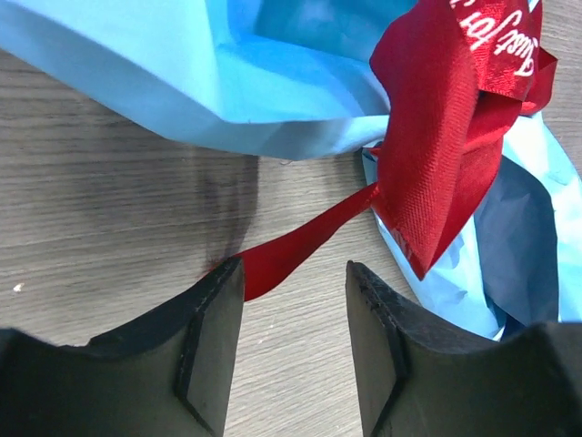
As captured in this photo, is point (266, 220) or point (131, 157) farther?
point (266, 220)

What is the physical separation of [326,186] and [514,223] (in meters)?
0.081

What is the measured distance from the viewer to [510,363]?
0.040m

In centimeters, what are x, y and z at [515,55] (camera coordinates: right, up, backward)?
(6.0, 4.3, -10.2)

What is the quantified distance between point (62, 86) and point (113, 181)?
0.033 metres

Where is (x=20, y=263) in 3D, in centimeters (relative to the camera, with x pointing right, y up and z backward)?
(-8.7, -1.4, -12.7)

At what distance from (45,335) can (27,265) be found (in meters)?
0.027

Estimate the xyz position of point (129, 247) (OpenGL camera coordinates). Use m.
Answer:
(-0.059, -0.010, -0.144)

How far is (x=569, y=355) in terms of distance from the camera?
32 mm

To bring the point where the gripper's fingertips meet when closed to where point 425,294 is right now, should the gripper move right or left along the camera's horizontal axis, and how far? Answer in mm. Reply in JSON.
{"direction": "right", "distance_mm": 69}

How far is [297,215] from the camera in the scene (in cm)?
18.1

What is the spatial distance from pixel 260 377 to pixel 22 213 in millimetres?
131

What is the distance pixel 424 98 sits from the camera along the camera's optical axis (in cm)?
6.7

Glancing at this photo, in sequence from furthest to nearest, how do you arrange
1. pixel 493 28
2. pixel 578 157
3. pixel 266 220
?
pixel 578 157, pixel 266 220, pixel 493 28

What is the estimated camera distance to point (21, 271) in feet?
0.419

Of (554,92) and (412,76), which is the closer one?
(412,76)

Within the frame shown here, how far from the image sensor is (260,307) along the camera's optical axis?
0.186 meters

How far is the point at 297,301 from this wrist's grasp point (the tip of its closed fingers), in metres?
0.054

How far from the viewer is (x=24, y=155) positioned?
0.390ft

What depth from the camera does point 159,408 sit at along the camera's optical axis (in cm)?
6.2

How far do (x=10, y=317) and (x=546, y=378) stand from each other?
0.496 ft

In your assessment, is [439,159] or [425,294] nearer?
[439,159]

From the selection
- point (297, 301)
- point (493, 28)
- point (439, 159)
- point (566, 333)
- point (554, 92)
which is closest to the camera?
point (566, 333)

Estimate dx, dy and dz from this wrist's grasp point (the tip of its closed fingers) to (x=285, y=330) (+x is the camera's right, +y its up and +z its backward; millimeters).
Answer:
(-3, -38, -49)

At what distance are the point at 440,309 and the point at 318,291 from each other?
0.206 feet

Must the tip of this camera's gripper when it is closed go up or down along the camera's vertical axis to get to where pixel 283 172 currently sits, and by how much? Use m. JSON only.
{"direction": "up", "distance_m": 0.038}

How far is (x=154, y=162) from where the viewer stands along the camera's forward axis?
0.458 feet
